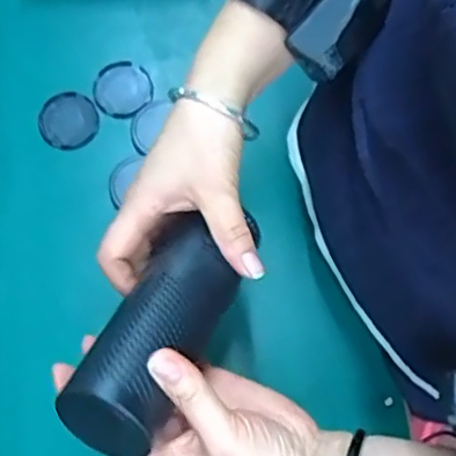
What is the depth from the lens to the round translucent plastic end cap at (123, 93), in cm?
56.6
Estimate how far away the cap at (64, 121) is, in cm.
56.0
